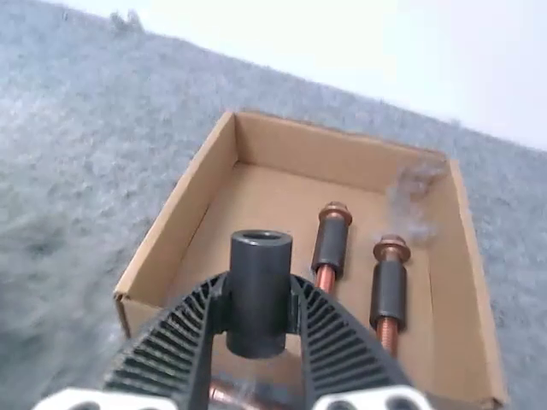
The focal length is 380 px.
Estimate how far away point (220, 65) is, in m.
0.41
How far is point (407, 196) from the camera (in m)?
0.27
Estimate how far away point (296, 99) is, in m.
0.38
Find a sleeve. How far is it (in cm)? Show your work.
Location: (258, 320)
Edges: (228, 293), (290, 295)
Size in the image = √((290 − 228)² + (295 − 293)²) = 62 px
True size ≈ 1.9 cm
Distance from the camera = focal length × true size ÷ size in the image = 380 × 1.9 ÷ 62 = 11.6 cm
